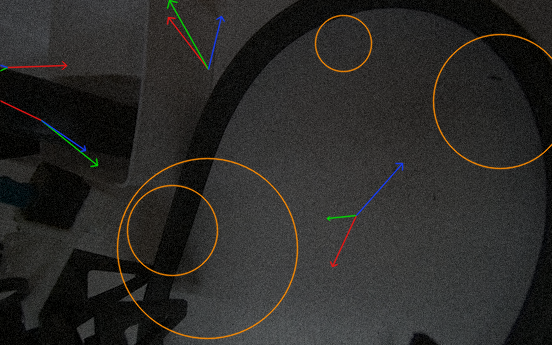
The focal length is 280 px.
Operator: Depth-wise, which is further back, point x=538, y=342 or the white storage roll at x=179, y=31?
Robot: the white storage roll at x=179, y=31
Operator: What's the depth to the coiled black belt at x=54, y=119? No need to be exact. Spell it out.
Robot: nineteen centimetres
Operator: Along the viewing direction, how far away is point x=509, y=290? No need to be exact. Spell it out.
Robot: seventeen centimetres
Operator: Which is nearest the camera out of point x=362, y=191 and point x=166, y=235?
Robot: point x=362, y=191
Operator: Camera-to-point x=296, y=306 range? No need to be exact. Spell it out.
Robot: twenty-two centimetres
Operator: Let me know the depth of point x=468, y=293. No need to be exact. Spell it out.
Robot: eighteen centimetres
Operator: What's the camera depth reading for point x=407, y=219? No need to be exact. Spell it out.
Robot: twenty centimetres
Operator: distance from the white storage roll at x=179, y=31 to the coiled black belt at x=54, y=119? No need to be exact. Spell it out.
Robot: eleven centimetres
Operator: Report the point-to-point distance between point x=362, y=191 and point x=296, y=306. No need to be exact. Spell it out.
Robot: ten centimetres
